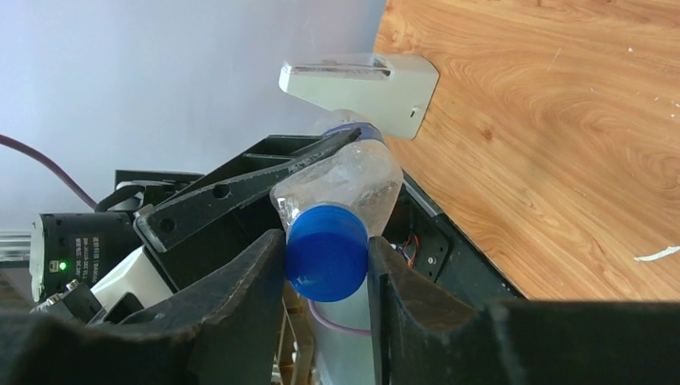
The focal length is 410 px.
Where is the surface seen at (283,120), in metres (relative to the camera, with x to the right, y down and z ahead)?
(-0.105, -0.134, 0.765)

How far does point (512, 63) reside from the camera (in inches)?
17.01

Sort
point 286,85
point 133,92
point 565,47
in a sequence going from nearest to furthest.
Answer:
1. point 565,47
2. point 286,85
3. point 133,92

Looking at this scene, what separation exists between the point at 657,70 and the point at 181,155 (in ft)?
2.241

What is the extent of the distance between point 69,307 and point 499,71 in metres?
0.440

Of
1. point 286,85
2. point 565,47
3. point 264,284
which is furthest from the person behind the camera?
point 286,85

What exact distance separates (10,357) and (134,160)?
0.765m

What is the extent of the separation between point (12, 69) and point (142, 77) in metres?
0.173

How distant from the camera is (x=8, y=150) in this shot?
0.659 meters

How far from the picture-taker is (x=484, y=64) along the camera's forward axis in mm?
472

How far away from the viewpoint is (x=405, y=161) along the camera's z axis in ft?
2.014

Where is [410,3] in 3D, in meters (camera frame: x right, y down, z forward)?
(0.108, -0.290, 0.622)

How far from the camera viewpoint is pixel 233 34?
665mm

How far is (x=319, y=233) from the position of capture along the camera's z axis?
5.51 inches

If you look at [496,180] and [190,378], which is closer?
[190,378]

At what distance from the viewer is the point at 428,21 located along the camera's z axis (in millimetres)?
574

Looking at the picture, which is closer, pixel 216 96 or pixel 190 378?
pixel 190 378

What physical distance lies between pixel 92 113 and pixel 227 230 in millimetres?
555

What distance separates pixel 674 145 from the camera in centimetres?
29.0

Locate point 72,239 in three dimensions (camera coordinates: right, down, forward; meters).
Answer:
(-0.167, 0.030, 0.255)

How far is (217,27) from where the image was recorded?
653mm

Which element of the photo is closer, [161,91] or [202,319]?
[202,319]
